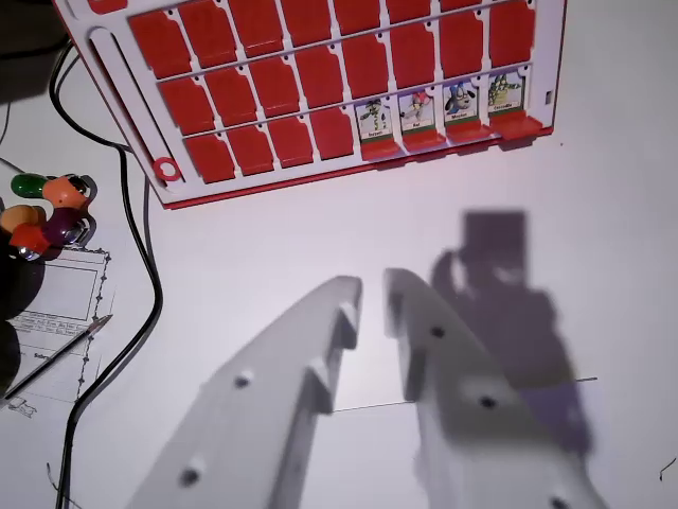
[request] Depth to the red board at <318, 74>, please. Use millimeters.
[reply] approximately 247 mm
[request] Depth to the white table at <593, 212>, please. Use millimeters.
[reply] approximately 269 mm
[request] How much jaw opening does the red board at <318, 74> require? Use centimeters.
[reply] approximately 2.7 cm
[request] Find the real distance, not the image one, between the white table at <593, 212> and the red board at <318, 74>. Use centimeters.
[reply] approximately 22.1 cm
